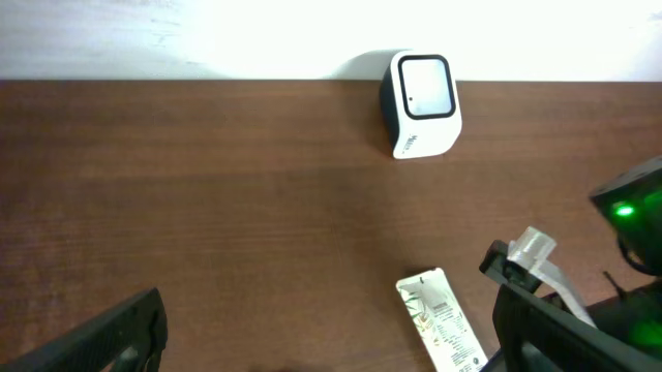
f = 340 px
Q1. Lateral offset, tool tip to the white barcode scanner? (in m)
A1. right: 0.11 m

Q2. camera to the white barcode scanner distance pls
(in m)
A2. 0.44 m

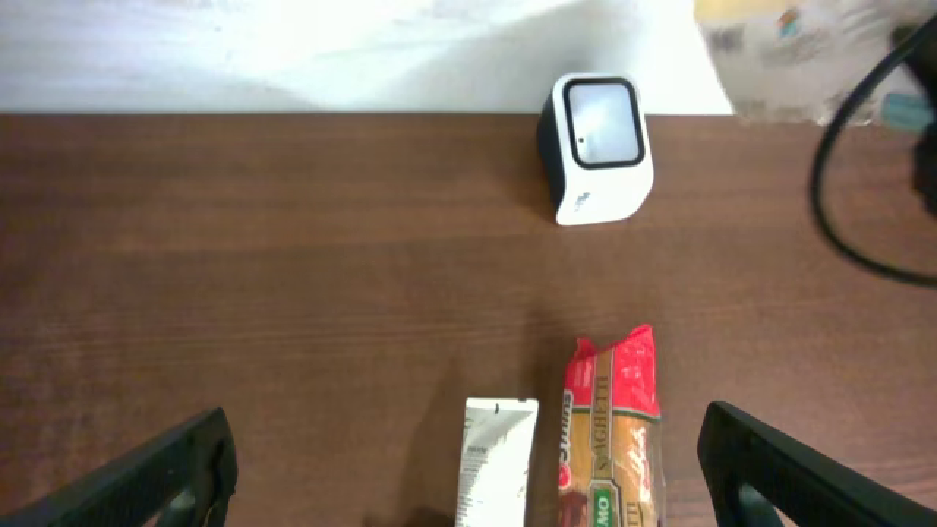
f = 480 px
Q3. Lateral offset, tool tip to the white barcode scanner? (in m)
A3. right: 0.11 m

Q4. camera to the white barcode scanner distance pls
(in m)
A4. 0.44 m

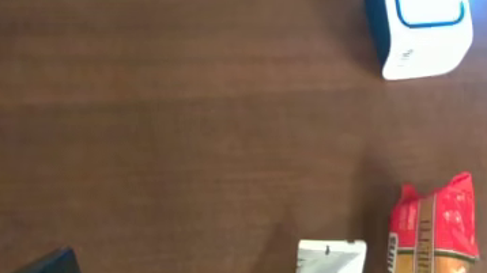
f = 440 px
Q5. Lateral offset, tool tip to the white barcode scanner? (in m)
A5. right: 0.11 m

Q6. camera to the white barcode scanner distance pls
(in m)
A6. 0.44 m

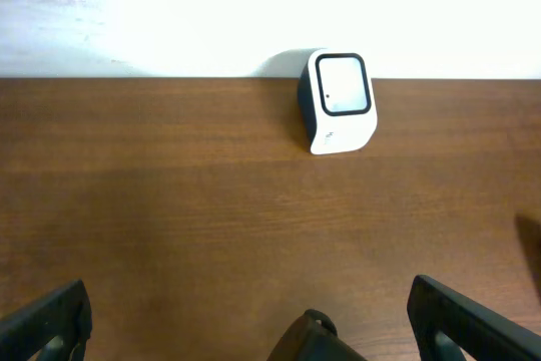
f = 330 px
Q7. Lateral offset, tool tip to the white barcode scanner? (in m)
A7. right: 0.11 m

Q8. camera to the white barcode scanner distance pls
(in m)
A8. 0.44 m

